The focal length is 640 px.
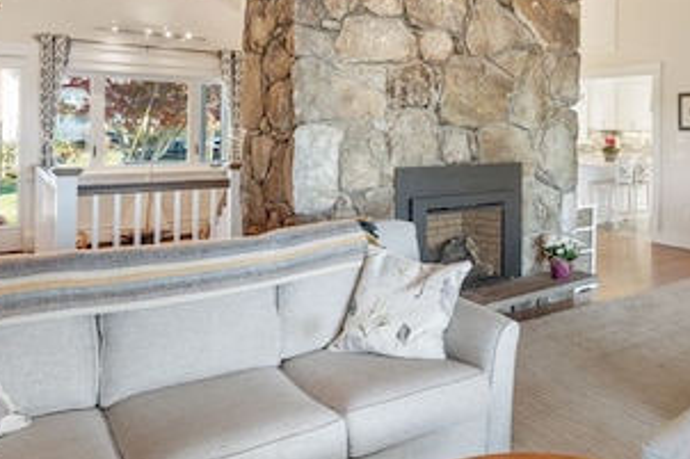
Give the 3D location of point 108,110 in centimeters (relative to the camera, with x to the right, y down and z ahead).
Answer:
(-254, -138, 775)

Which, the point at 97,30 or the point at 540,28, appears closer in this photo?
the point at 540,28

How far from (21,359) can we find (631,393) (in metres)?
2.46

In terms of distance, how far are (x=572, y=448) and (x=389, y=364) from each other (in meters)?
0.90

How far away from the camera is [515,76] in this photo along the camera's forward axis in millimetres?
4282

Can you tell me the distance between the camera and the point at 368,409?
2.04 metres

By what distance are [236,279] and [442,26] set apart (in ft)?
7.65

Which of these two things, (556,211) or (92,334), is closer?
(92,334)

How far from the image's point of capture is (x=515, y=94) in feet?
14.1

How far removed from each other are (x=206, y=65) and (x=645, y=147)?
6813 millimetres

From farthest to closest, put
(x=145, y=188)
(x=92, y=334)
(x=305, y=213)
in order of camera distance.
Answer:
(x=145, y=188)
(x=305, y=213)
(x=92, y=334)

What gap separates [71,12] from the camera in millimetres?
7237

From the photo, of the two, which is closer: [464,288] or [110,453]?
[110,453]

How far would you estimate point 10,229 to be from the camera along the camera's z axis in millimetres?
7481

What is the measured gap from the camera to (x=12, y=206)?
7.43 m

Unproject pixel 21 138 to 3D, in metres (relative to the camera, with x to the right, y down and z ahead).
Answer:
(-3.18, -1.00, 7.29)

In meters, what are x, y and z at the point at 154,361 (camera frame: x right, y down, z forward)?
(-0.57, 0.40, 2.27)

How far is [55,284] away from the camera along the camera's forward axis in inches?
87.5

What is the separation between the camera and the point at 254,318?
2.42m

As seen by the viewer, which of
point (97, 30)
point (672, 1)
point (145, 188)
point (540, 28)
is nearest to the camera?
point (540, 28)

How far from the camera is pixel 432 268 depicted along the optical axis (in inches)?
100.0

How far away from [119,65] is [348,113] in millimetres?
4631

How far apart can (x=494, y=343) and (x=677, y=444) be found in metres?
0.71
